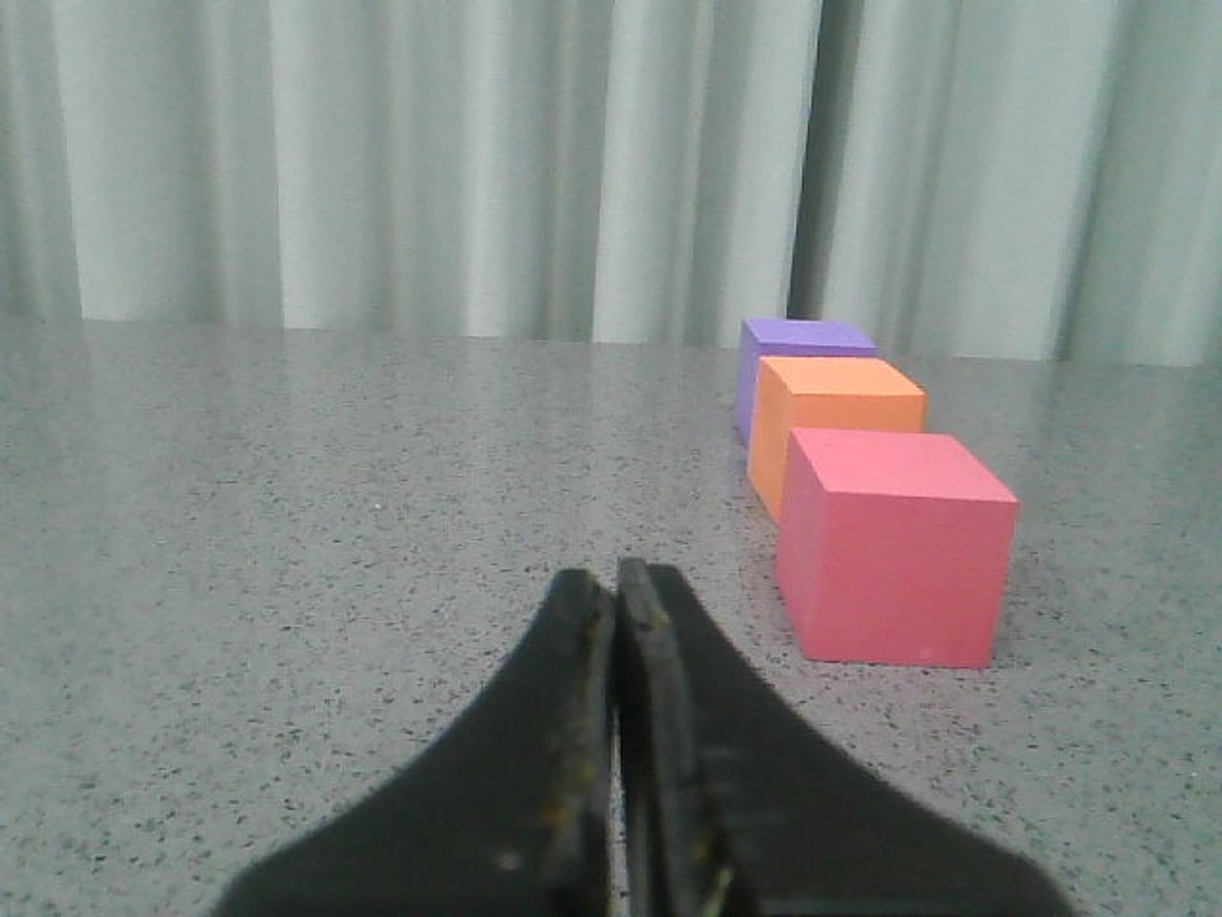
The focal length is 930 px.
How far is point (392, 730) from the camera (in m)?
0.262
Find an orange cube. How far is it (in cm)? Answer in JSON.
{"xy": [860, 392], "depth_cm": 38.9}
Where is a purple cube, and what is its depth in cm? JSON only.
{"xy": [766, 335], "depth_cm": 49.2}
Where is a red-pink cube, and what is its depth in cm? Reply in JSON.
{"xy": [898, 520], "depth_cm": 29.1}
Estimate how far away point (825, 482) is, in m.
0.296
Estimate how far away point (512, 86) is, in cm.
66.0
